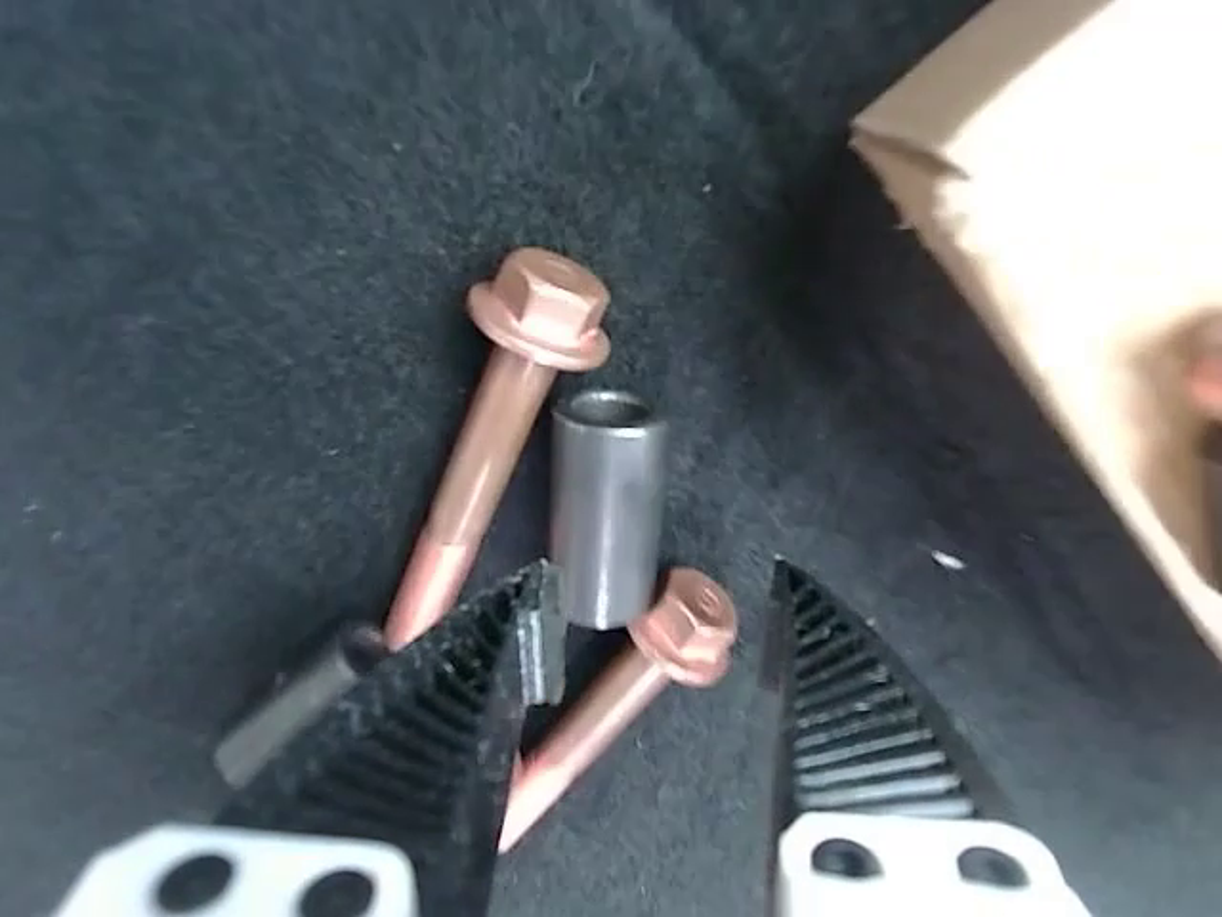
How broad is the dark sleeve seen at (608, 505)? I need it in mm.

19 mm

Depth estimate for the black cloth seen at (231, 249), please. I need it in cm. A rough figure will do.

14 cm

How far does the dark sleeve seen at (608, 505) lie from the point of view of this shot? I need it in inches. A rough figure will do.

5 in

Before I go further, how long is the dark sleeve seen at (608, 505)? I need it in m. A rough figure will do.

0.04 m

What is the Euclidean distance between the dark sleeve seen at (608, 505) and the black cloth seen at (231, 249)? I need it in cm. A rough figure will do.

7 cm

